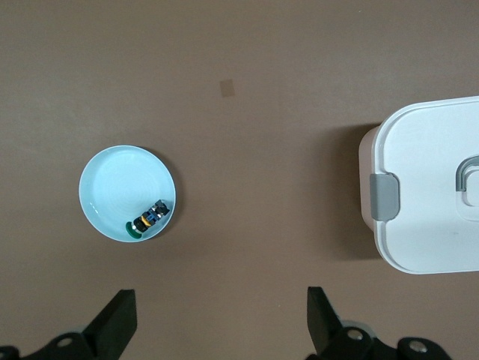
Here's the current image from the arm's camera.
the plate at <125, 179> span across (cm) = 18.6
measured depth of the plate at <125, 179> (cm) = 55.7
